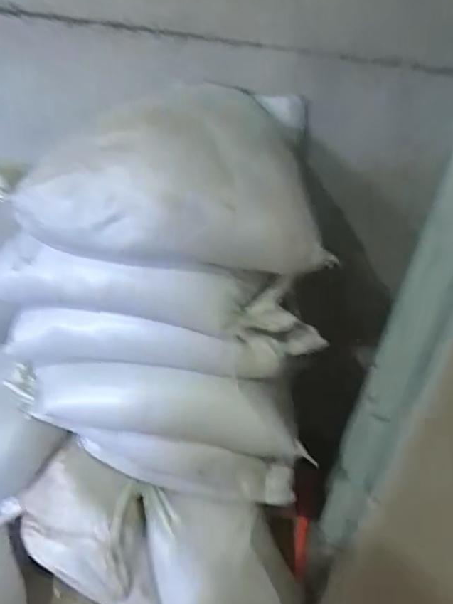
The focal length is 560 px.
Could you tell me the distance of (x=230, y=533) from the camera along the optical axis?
3.815 feet

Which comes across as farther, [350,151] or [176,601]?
[176,601]

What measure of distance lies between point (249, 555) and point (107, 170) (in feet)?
2.799

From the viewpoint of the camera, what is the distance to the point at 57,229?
794 mm

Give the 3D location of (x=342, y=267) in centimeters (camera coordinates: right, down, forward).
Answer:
(21.5, -6.2, 104.0)

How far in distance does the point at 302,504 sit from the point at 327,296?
1.624 feet

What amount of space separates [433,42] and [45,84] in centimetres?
59.4

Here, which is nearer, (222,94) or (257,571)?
(222,94)

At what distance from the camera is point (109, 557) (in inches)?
42.08

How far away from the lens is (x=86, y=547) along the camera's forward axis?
106.9cm

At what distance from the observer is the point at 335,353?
116.0 cm

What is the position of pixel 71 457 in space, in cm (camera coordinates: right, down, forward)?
(-30.8, 30.9, 108.0)

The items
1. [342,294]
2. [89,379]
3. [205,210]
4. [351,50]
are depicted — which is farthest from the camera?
[342,294]

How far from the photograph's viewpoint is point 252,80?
898 mm

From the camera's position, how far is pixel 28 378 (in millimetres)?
1002

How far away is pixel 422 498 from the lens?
2.454ft

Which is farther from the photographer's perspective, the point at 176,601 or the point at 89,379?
the point at 176,601

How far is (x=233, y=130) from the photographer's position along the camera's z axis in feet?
2.693

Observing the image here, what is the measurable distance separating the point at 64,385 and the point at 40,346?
0.274 feet

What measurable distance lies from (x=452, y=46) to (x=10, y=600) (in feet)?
4.019

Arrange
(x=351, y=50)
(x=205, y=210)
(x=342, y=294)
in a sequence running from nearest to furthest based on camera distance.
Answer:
(x=205, y=210)
(x=351, y=50)
(x=342, y=294)

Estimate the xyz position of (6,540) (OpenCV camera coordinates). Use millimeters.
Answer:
(-450, 486, 1098)

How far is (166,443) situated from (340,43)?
2.346 feet
